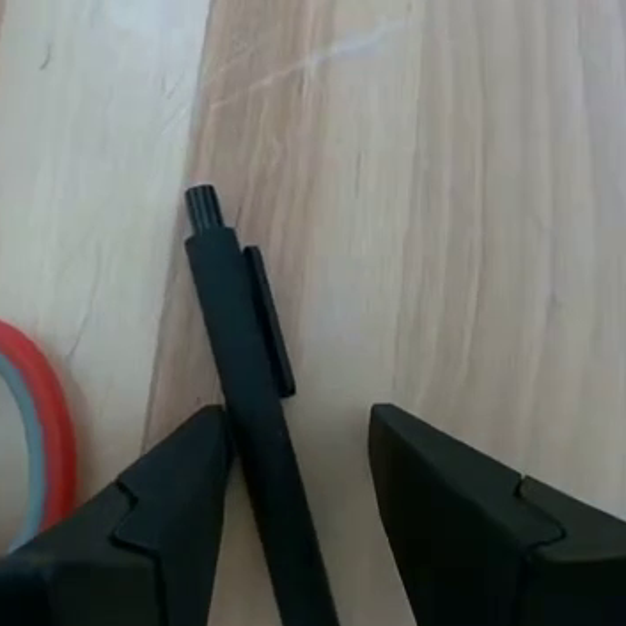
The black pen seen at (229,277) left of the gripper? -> yes
